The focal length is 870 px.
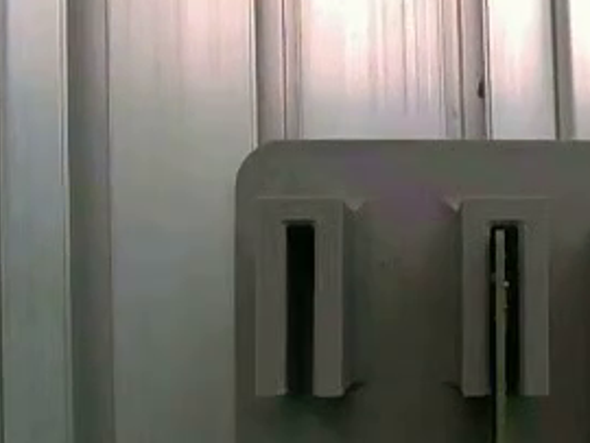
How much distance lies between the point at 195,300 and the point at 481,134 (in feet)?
0.23

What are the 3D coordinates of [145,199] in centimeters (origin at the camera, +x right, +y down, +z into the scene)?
(-3.1, -0.4, 19.0)

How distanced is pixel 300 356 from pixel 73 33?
0.295ft

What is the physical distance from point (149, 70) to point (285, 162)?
0.121ft

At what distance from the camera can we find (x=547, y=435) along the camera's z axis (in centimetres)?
16.6

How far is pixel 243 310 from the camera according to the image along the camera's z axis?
179 mm

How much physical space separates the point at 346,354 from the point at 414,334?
2.0cm

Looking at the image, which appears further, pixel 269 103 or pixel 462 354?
pixel 269 103

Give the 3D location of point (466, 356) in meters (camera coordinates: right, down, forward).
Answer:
(0.031, 0.024, 0.153)

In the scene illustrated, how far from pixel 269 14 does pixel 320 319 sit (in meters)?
0.07

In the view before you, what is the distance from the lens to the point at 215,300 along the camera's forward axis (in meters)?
0.18

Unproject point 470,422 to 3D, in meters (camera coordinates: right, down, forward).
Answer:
(0.035, 0.040, 0.168)

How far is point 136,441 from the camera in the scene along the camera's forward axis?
0.608 feet

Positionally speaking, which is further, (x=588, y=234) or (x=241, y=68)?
(x=241, y=68)

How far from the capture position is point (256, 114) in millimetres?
189

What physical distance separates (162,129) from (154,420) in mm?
61

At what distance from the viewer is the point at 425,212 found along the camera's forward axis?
0.17 meters

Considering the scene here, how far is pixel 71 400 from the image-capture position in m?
0.19

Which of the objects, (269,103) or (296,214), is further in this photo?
(269,103)

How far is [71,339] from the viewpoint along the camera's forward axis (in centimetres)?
19.0

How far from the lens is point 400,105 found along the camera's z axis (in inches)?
7.24
